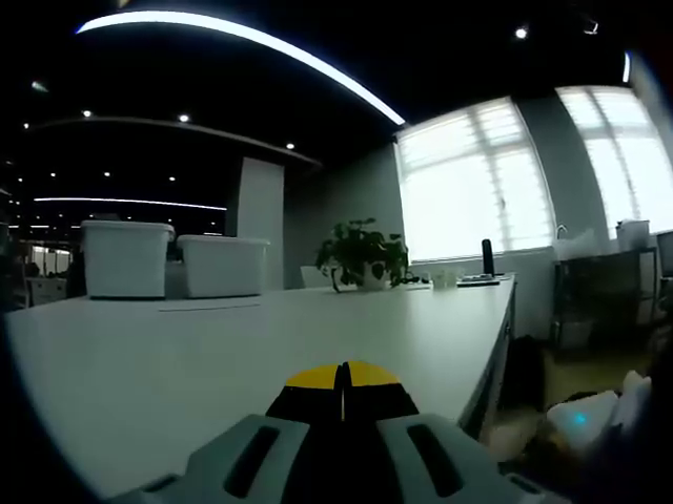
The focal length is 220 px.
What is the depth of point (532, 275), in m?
1.498
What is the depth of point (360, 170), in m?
3.111
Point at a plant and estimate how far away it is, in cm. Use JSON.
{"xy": [355, 247], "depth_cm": 94.7}
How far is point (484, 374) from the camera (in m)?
0.119
